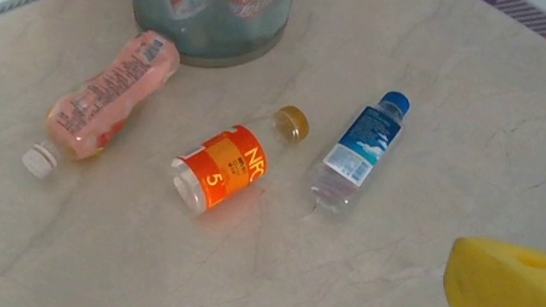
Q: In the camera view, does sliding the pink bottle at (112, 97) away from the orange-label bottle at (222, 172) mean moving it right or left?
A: left
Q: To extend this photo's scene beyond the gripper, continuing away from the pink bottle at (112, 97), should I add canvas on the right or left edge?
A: right
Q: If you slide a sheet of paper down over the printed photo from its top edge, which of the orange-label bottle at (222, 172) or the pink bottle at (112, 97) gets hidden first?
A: the pink bottle
